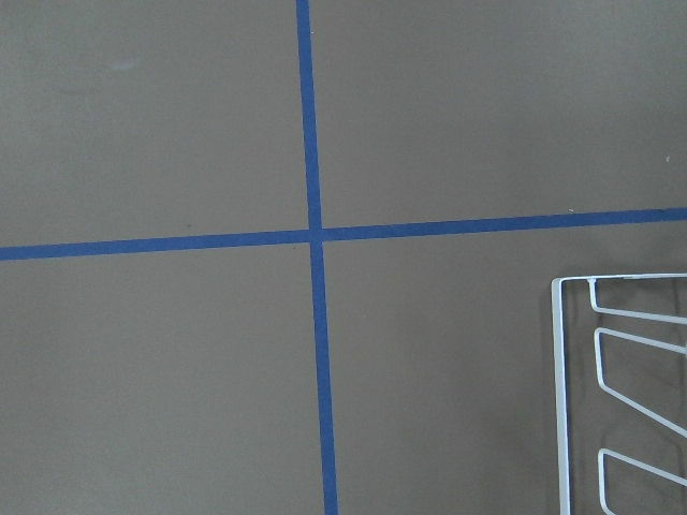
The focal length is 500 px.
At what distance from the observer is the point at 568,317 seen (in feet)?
1.26

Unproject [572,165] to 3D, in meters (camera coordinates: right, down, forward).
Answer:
(0.179, -0.074, 0.390)

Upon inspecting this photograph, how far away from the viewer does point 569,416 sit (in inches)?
15.01

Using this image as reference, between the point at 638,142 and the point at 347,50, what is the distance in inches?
9.45

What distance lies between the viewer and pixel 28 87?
0.40m

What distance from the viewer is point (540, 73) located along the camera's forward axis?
39.3 centimetres

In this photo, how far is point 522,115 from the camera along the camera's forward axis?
0.39 metres

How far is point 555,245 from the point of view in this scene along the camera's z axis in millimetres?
388

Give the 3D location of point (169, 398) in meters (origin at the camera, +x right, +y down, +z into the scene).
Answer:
(-0.136, 0.108, 0.389)

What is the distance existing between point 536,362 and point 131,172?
0.35 meters

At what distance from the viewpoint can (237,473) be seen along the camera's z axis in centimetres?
38.5

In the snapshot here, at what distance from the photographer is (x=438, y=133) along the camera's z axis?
0.39 m

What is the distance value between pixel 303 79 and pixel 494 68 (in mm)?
152

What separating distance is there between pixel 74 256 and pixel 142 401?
12.6 centimetres

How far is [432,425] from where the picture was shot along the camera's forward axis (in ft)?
1.26

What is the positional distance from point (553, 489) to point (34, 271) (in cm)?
43.8

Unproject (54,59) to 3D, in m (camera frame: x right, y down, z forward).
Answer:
(-0.233, -0.161, 0.400)

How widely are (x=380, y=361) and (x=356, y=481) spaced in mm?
94
